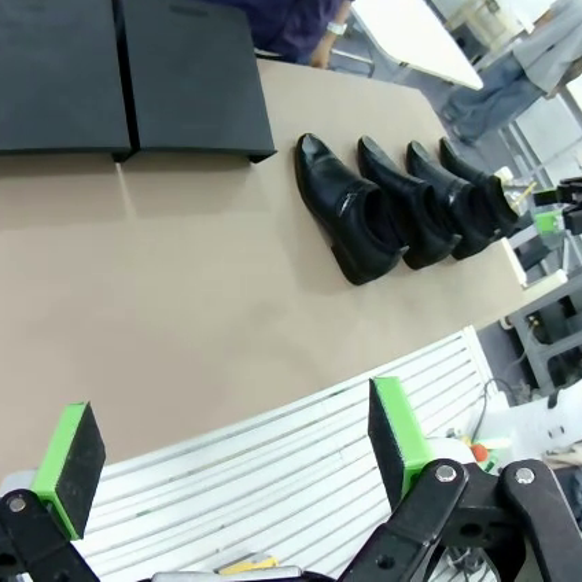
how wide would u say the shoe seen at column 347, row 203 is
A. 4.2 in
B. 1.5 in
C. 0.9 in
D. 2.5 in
A. 4.2 in
